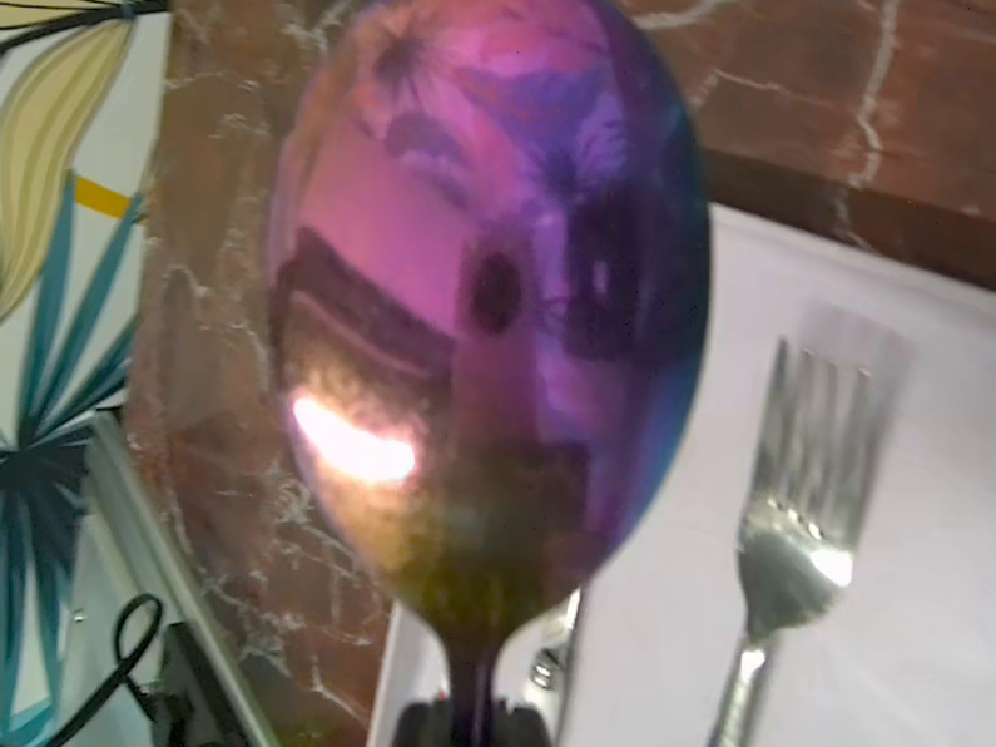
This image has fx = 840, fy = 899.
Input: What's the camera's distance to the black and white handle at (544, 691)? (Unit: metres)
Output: The distance from the camera to the black and white handle at (544, 691) is 0.215m.
